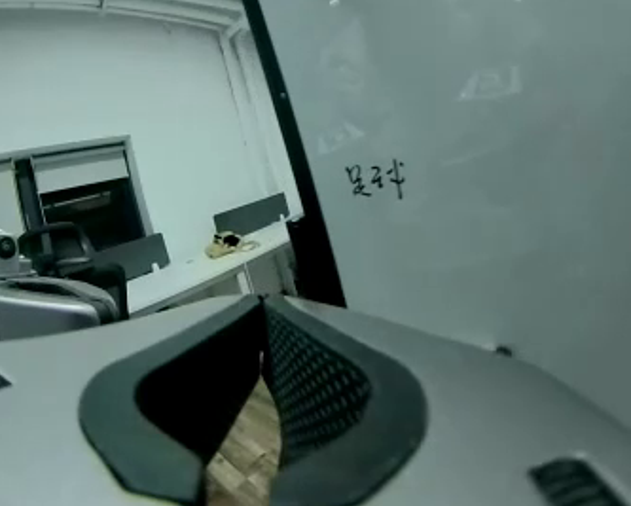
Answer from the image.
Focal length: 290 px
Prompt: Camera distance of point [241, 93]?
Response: ~95.5 in

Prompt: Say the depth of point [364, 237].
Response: ~9.9 in

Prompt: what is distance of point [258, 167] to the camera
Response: ~104.2 in

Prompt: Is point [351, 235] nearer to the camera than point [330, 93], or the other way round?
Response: point [330, 93]

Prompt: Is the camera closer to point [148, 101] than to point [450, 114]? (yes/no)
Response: no

